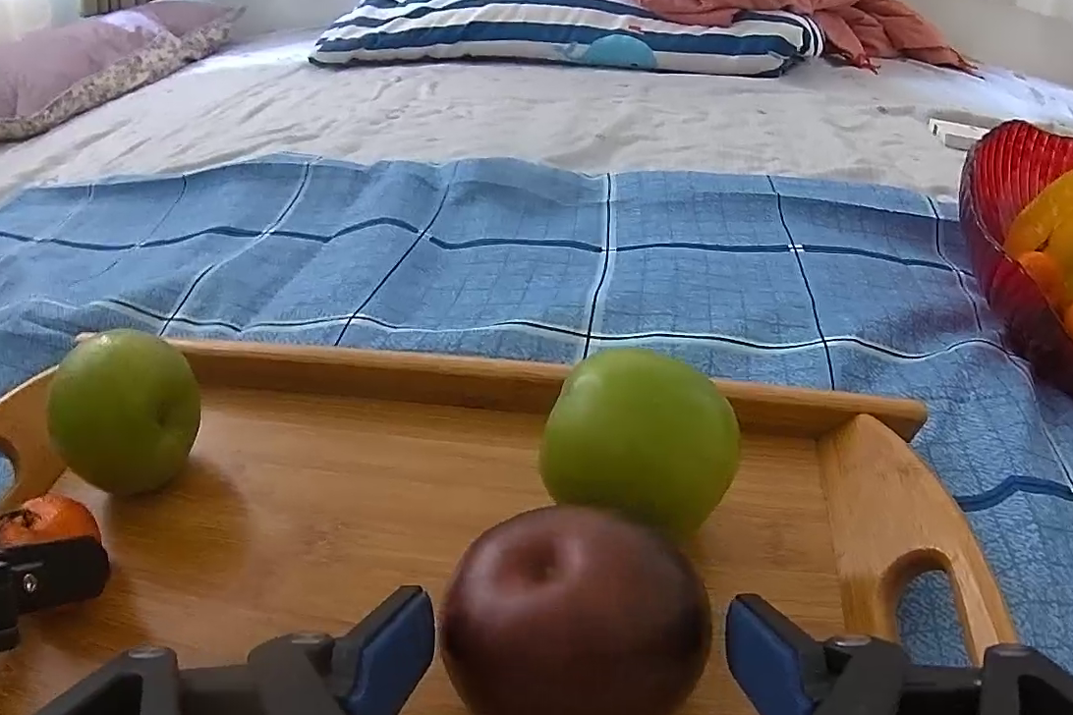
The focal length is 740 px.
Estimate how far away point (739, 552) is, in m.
0.223
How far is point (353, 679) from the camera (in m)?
0.090
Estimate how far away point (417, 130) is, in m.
0.625
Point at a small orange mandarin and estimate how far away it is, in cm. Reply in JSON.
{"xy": [47, 523], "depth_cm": 18.2}
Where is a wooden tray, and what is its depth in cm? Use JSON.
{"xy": [356, 475], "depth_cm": 24.6}
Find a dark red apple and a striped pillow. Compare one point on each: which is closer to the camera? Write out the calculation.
Dark red apple: at (577, 630), depth ≈ 15.2 cm
Striped pillow: at (561, 28), depth ≈ 84.2 cm
Compare the depths: 15.2 < 84.2
Closer to the camera: dark red apple
